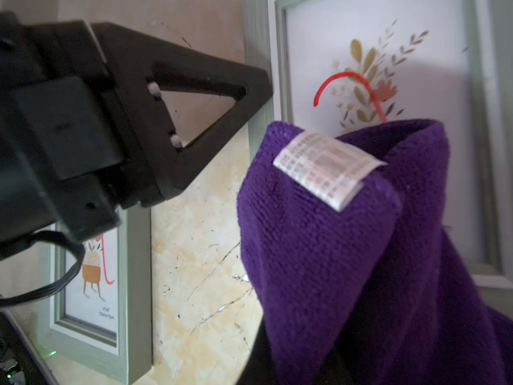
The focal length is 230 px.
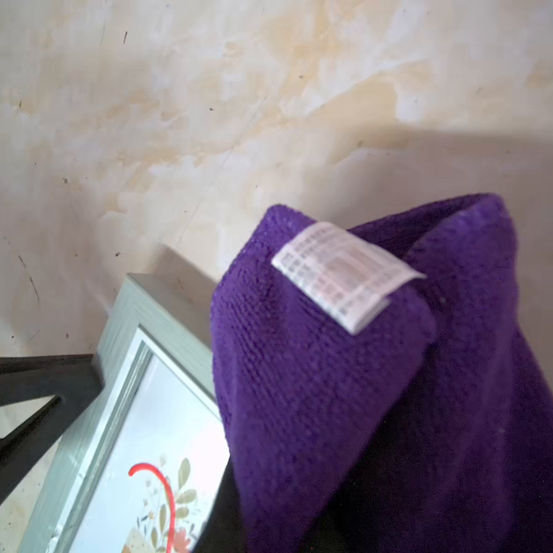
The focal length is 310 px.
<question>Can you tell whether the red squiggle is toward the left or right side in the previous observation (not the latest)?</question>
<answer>right</answer>
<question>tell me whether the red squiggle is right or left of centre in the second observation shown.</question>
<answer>left</answer>
